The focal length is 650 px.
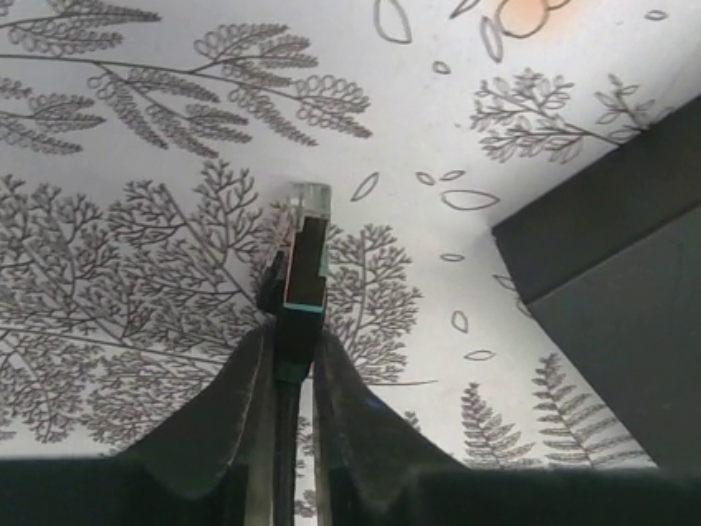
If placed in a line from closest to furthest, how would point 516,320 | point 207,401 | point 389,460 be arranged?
point 389,460 < point 207,401 < point 516,320

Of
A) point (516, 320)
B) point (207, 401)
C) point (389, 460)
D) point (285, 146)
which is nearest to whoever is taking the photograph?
point (389, 460)

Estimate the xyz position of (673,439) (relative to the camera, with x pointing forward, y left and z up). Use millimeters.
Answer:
(140, -67, -37)

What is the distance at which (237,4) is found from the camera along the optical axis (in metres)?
0.11

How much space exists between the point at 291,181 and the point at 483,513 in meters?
0.10

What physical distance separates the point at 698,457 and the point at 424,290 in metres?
0.07

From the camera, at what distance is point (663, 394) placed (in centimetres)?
13.1

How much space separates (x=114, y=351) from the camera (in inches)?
5.82

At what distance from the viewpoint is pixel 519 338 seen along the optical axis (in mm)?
154

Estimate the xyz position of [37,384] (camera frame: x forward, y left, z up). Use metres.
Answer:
(0.152, 0.077, -0.030)

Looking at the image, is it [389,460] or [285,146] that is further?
[285,146]

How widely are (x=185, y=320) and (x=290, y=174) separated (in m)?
0.04

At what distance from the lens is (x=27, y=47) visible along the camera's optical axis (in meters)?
0.11

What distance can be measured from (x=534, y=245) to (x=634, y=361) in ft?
0.10

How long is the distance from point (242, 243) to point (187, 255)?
0.01 m

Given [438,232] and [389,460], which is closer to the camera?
[389,460]

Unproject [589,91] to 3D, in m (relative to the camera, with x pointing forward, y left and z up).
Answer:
(0.119, -0.042, 0.031)

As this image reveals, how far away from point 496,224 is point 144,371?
88 millimetres

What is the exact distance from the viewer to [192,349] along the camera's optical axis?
0.15m

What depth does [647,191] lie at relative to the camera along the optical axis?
0.12 meters

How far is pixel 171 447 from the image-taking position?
7.9cm

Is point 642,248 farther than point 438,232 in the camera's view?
No

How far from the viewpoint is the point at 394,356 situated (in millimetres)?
154
